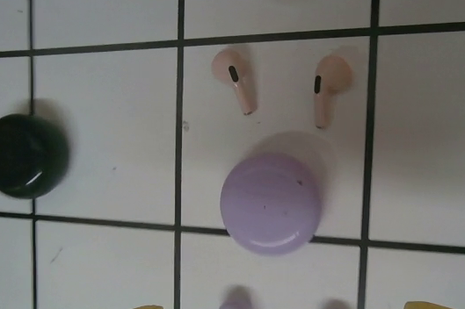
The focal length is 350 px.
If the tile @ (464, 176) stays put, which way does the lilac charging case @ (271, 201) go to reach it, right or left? right
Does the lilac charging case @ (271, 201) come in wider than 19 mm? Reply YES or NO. YES
